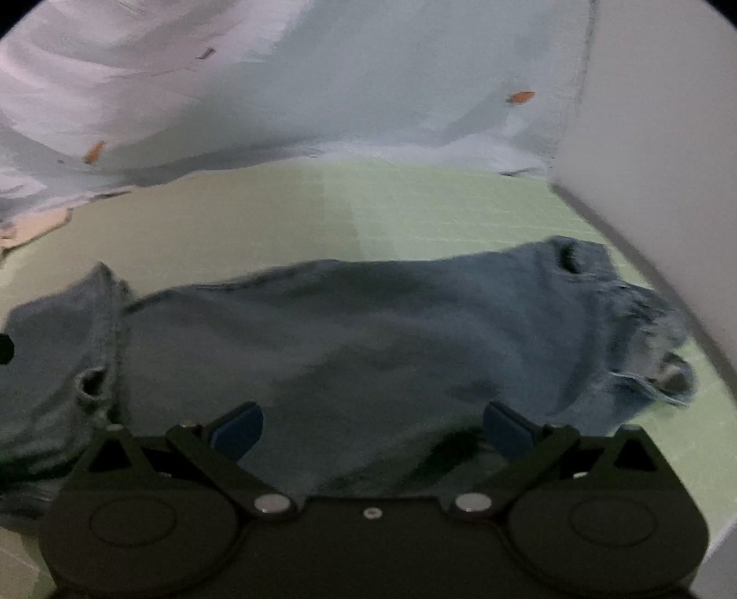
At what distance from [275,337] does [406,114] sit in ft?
1.532

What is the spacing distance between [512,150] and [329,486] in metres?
0.665

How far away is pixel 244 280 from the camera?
293 mm

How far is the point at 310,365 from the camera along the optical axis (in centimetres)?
23.4

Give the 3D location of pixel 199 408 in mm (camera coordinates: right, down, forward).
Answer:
(-119, 59, 201)

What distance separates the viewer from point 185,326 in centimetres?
25.4

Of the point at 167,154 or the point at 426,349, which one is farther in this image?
the point at 167,154

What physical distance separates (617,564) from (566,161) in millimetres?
742

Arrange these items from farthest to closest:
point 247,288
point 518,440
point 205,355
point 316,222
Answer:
point 316,222 → point 247,288 → point 205,355 → point 518,440

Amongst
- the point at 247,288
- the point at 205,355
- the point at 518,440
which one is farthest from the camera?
the point at 247,288

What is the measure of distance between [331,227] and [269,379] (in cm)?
21.7

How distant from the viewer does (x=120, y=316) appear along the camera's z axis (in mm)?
257

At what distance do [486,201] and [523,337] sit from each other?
30.9cm

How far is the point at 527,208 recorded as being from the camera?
0.487m

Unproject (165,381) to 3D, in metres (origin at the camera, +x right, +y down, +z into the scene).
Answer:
(-0.157, 0.046, 0.215)

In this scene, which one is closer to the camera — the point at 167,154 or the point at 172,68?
the point at 172,68

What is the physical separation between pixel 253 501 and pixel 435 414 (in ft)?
0.530

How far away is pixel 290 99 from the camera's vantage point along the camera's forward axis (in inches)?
17.32

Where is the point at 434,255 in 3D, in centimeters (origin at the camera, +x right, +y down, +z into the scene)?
(5.9, -6.7, 34.8)

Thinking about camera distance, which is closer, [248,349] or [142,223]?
[248,349]

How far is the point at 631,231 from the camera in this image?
1.495ft

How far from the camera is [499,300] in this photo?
0.272m

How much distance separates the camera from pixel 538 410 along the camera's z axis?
0.209m
